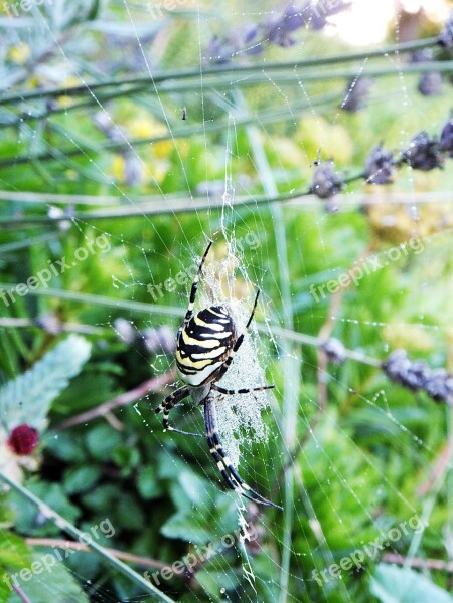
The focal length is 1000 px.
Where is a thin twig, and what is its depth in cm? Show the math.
Pixel: (120, 400)
Edge pixels: (55, 429), (174, 375)
Apparent size = √((174 − 55)² + (429 − 375)²) = 131 px
True size ≈ 2.5 cm
Depth = focal length × true size / apparent size = 1000 × 2.5 / 131 = 19.1 cm
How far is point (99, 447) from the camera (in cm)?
19.1
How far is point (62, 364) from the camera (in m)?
0.172
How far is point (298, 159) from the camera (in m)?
0.281
